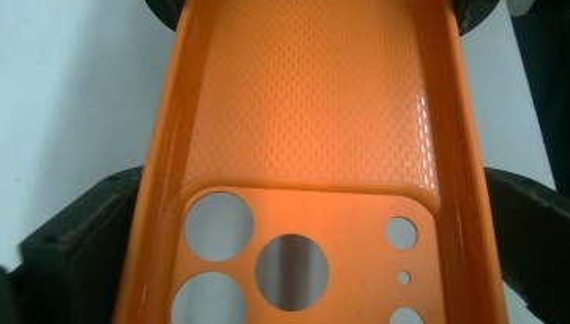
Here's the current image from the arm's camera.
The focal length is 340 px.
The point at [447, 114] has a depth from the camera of 89 mm.
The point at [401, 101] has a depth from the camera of 98 mm.
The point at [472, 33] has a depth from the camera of 199 mm.
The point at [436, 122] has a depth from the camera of 92 mm.
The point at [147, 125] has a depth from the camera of 172 mm.
